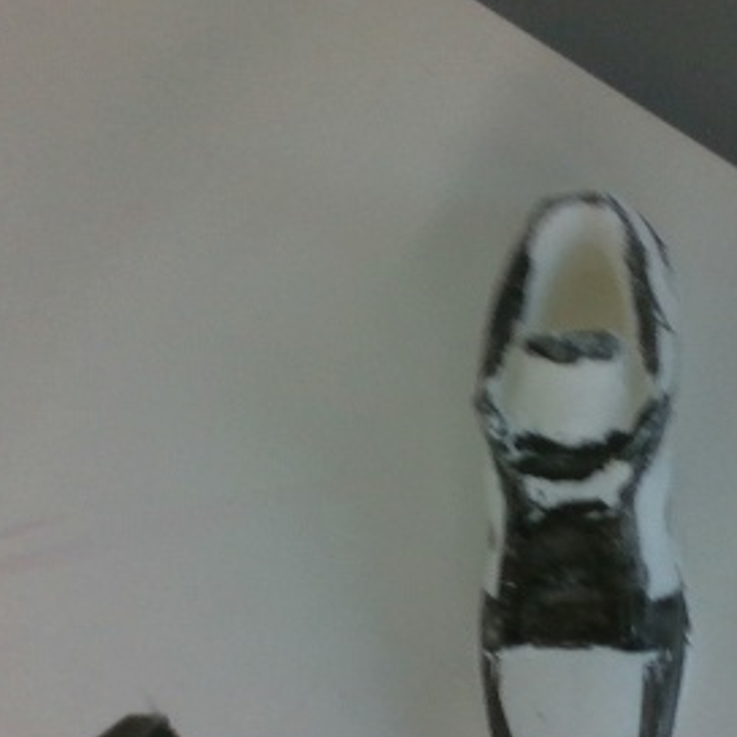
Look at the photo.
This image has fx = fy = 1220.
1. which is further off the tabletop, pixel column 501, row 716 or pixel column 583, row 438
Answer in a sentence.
It's pixel column 583, row 438.
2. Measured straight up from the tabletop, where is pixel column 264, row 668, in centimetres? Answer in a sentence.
It's 0.0 centimeters up.
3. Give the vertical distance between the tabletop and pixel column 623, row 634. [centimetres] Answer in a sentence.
It's 4.2 centimeters up.
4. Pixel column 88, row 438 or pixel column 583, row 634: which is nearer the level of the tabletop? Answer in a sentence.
Pixel column 88, row 438 is lower.
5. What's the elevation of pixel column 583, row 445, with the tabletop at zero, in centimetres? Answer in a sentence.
It's 6.4 centimeters up.
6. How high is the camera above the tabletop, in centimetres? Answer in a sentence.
It's 35.0 centimeters up.
